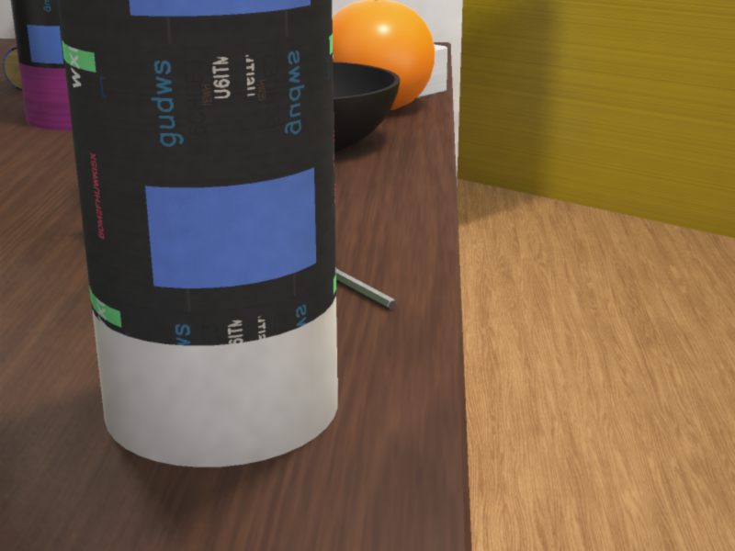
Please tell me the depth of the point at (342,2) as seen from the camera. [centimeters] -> 99.0
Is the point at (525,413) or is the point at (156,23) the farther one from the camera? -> point at (525,413)
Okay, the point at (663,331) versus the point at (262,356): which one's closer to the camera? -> point at (262,356)
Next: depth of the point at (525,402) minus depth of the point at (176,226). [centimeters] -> 192.4
